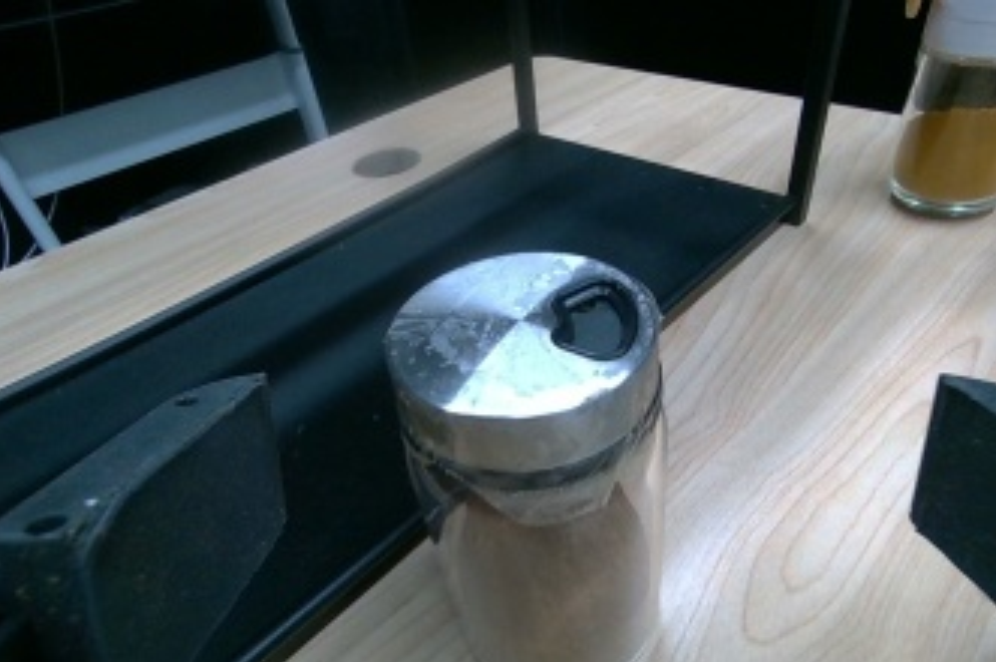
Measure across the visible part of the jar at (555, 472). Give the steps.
Actual size ≈ 4.6 cm
Edge pixels: (414, 481), (660, 467)
Size in the image = √((660 - 414)² + (481 - 467)²) = 246 px
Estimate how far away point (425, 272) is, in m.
0.280
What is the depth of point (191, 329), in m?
0.259
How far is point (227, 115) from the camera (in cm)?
177.5
